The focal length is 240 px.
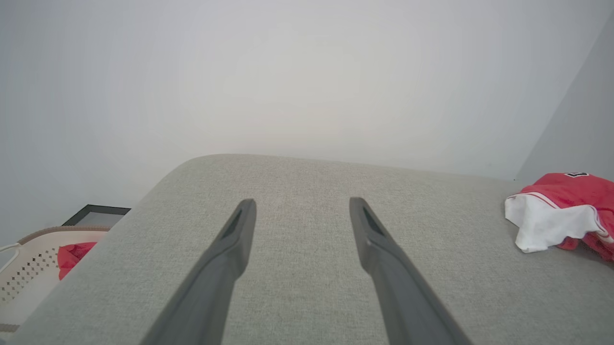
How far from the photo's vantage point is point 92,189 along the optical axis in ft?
2.299

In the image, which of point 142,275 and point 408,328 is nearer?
point 408,328

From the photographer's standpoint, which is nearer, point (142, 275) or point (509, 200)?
point (142, 275)

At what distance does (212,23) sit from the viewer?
1.603 feet

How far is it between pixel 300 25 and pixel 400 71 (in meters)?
0.251

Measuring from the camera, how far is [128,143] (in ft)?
2.060

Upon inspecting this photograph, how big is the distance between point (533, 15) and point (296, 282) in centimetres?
73.7

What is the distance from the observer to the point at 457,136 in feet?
2.069

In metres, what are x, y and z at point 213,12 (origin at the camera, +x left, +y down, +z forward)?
(0.190, -0.319, 0.477)

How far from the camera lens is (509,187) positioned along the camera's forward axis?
1.245 ft

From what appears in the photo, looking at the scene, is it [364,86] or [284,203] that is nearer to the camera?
[284,203]

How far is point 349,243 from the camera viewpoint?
268mm

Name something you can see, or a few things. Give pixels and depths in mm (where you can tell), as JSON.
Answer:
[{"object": "pale perforated basket", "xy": [29, 268]}, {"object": "garment", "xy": [561, 211], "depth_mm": 269}]

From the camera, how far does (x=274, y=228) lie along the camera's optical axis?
0.938 feet

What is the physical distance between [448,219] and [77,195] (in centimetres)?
98.6

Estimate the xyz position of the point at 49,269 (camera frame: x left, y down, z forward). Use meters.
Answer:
(0.556, 0.226, 0.479)

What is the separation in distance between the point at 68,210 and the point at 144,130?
390mm

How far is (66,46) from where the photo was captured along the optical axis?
497 mm
